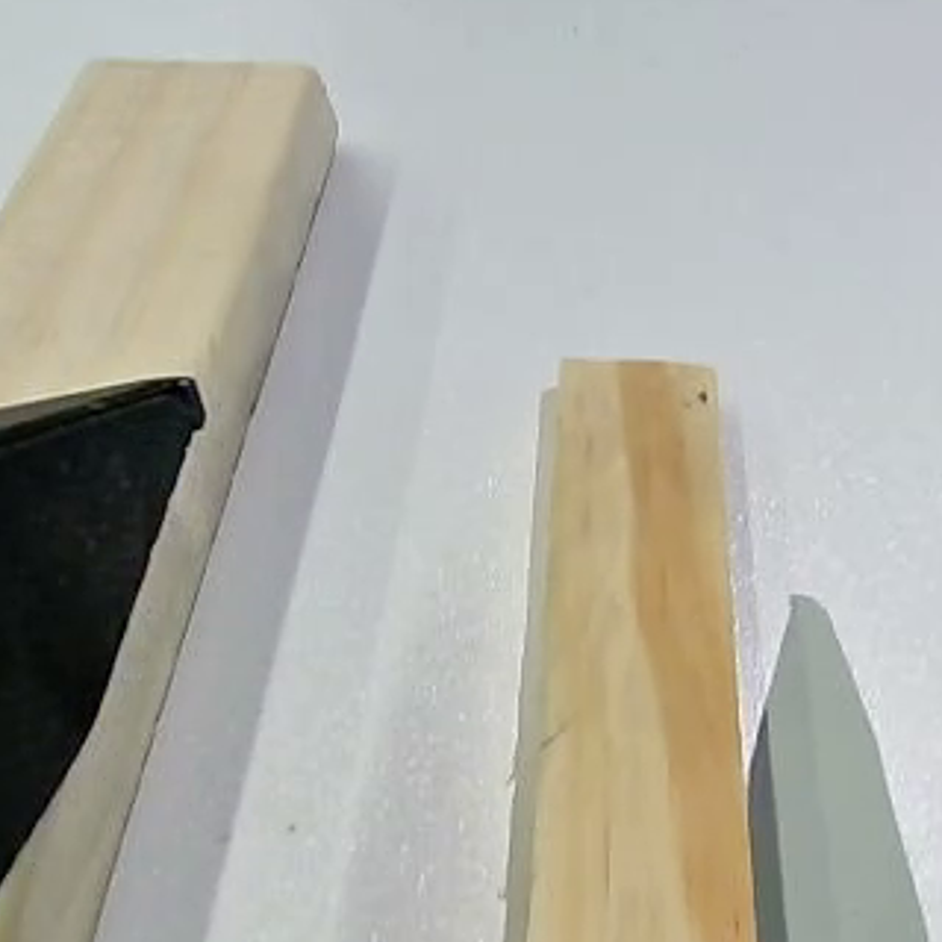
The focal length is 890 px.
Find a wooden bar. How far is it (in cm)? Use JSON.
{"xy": [640, 919], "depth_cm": 9.2}
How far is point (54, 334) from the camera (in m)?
0.128
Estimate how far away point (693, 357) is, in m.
0.162
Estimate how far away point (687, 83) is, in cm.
20.3
